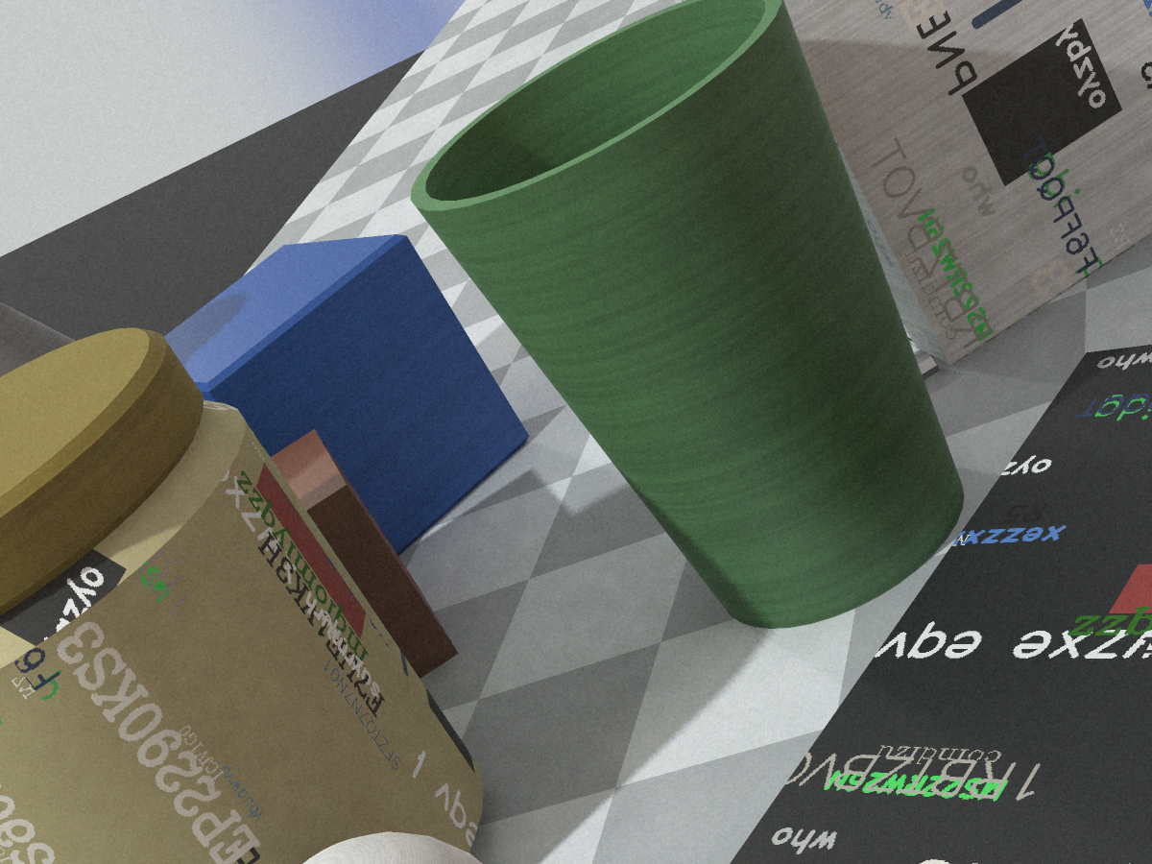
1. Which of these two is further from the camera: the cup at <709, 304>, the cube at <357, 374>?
The cube.
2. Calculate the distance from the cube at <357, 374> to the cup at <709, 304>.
~0.164 m.
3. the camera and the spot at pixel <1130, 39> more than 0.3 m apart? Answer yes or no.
Yes.
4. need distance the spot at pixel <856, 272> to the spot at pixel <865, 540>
~0.047 m.
